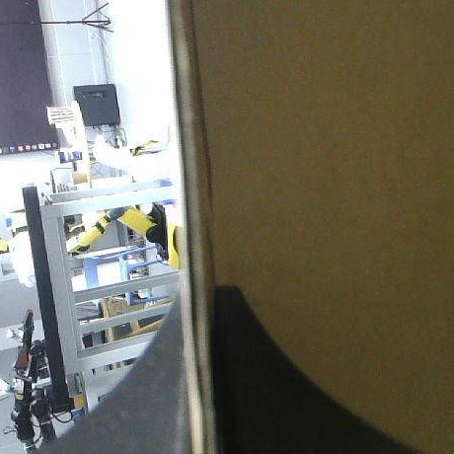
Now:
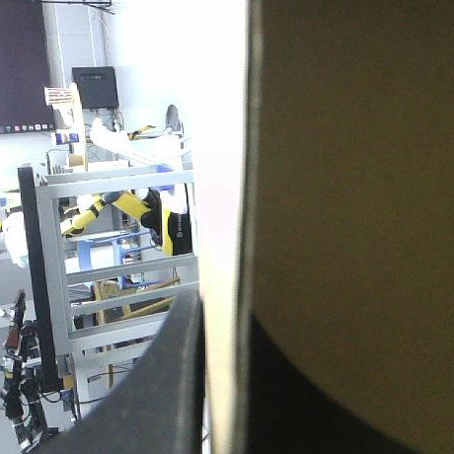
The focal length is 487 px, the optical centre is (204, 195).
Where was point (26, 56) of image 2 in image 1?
[27, 77]
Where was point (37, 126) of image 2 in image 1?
[41, 146]
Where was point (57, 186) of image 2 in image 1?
[62, 204]
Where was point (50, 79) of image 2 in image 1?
[52, 98]
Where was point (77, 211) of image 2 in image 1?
[83, 229]
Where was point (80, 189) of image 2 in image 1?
[85, 207]
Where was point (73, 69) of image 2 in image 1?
[74, 87]
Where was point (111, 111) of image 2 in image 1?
[113, 127]
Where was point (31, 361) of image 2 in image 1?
[41, 381]
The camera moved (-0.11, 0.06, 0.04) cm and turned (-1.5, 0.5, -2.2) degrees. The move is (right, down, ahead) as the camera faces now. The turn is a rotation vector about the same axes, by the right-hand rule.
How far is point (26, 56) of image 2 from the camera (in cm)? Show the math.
In image 1: (27, 77)
Lens distortion: small
Corrected for the turn = (27, 77) rotated by (1.5, -0.5, 2.2) degrees = (26, 56)
Disparity in x = 26 - 26 = 0 px, too small to triangulate
Depth by eye ~ 488.0 cm
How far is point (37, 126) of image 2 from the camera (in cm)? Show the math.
In image 1: (41, 146)
Lens distortion: small
Corrected for the turn = (41, 146) rotated by (1.5, -0.5, 2.2) degrees = (38, 127)
Disparity in x = 38 - 37 = 1 px, too small to triangulate
Depth by eye ~ 500.0 cm
